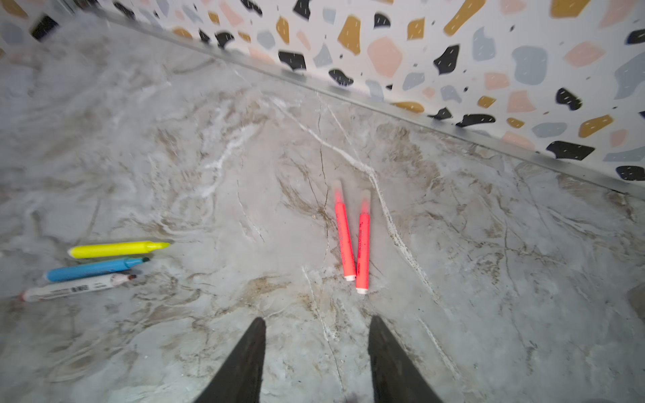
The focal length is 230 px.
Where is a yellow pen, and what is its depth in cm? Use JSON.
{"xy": [131, 248], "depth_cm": 29.6}
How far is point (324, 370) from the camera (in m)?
0.262
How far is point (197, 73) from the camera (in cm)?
42.4
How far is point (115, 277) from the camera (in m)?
0.284
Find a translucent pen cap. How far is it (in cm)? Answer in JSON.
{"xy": [366, 195], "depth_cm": 33.4}
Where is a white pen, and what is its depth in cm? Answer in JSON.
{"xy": [106, 281], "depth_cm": 28.0}
